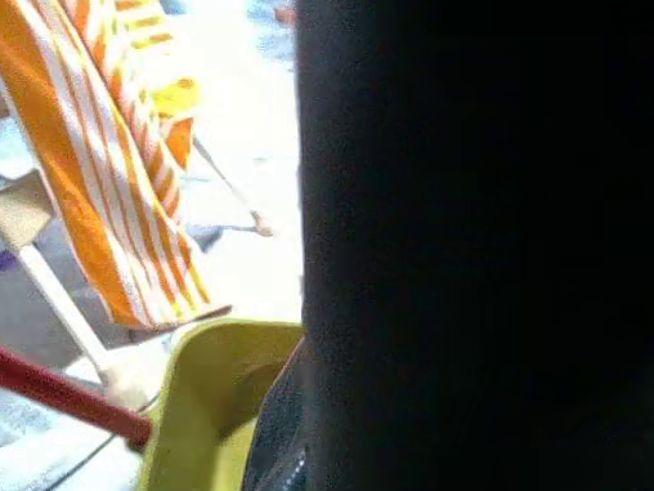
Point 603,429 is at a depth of 2.4 inches.
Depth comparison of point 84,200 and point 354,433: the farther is point 84,200.
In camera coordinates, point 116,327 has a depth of 43.3 inches.
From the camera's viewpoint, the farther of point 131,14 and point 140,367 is point 140,367.
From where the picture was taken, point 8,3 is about 27.8 inches away.
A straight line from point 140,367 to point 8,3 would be 24.9 inches long.
